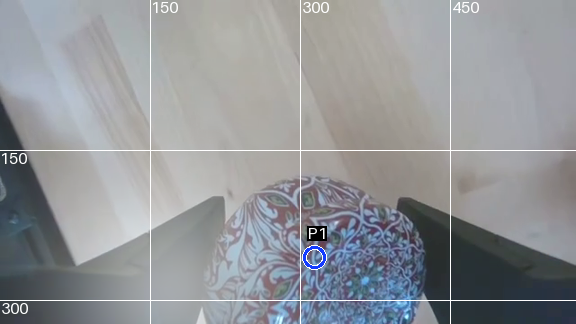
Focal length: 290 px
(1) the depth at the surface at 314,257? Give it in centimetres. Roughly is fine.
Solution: 7 centimetres
